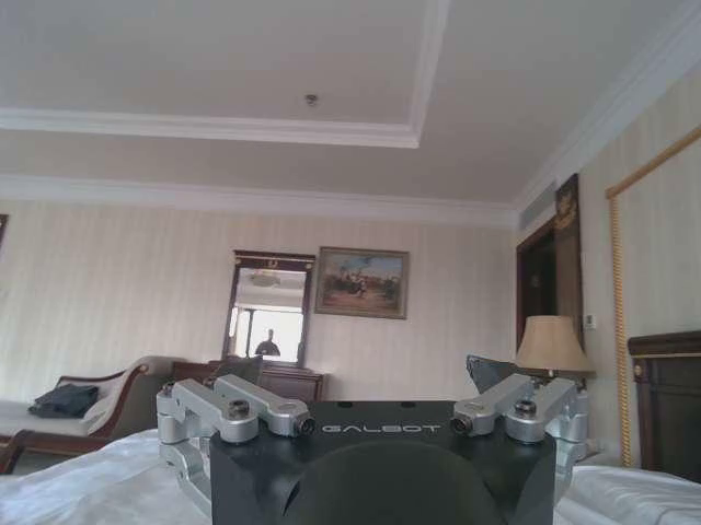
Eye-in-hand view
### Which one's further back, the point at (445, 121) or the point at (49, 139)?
the point at (49, 139)

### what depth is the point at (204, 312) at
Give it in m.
3.84 metres

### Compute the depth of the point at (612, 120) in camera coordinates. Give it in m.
2.31 metres

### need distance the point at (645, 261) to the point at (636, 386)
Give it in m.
0.57 metres

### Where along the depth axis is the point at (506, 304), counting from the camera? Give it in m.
3.70 metres

